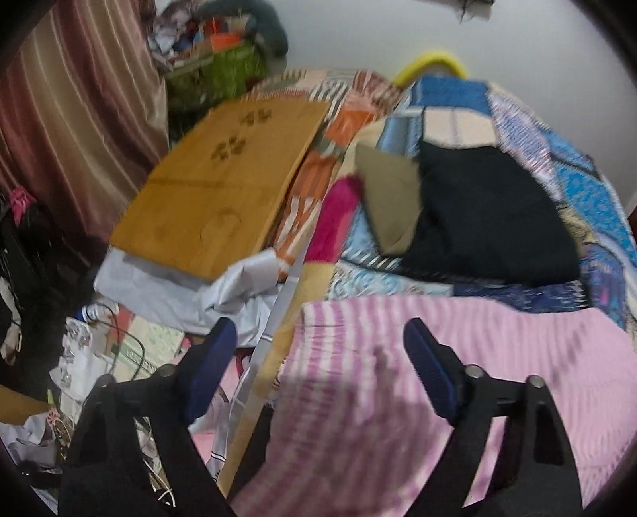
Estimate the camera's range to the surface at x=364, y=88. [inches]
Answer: 26
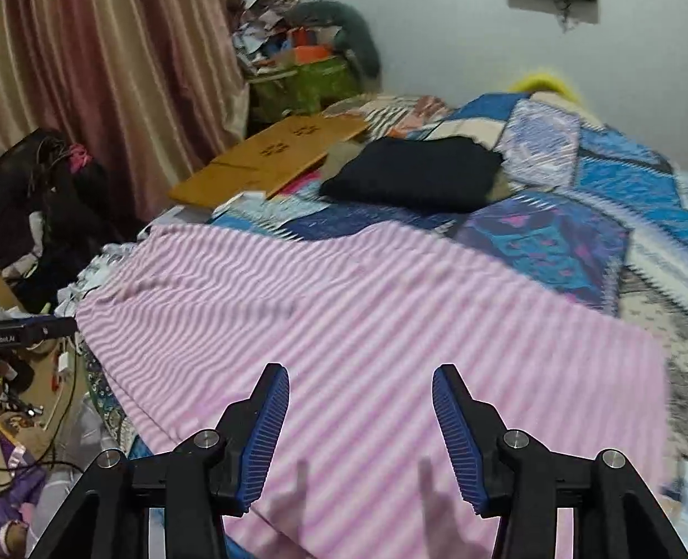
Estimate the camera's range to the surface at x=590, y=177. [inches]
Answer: 20
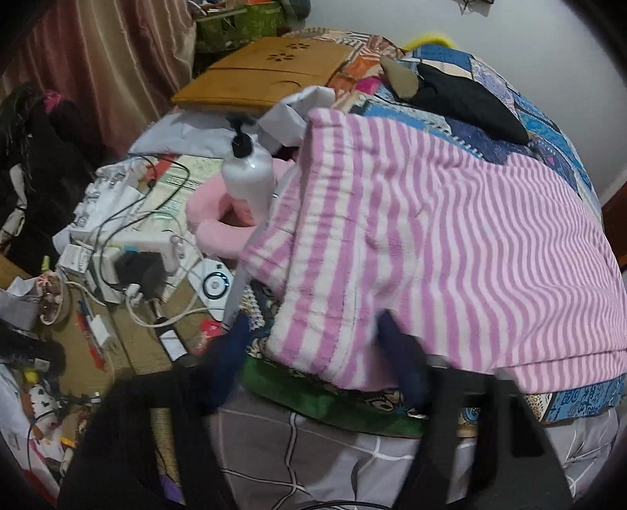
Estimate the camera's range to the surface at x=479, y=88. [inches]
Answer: 14
